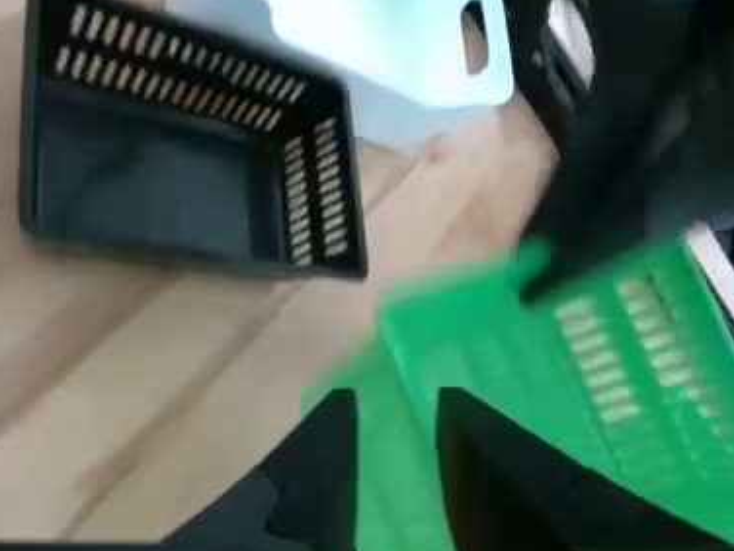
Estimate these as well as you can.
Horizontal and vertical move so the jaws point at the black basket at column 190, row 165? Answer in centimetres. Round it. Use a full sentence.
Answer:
The sideways and vertical offset from the gripper's axis to the black basket at column 190, row 165 is 8 centimeters left and 1 centimeter up.
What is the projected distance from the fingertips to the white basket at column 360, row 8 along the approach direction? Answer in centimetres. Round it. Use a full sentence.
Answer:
The forward offset of the white basket at column 360, row 8 from the gripper's fingertips along the tool axis is 35 centimeters.
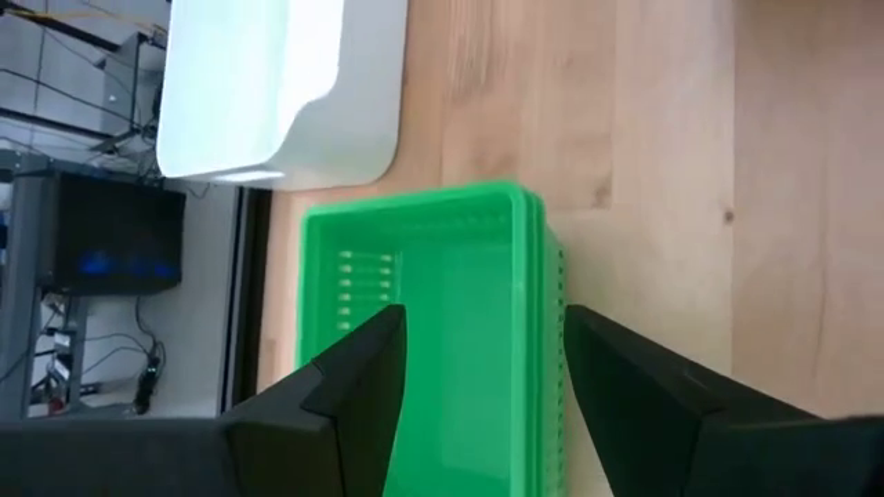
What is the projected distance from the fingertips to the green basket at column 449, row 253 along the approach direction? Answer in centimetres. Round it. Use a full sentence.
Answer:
The forward offset of the green basket at column 449, row 253 from the gripper's fingertips along the tool axis is 13 centimeters.
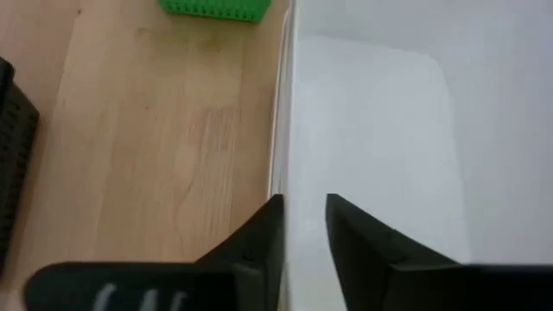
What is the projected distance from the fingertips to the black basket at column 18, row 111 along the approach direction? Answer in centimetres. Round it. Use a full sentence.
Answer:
The forward offset of the black basket at column 18, row 111 from the gripper's fingertips along the tool axis is 7 centimeters.
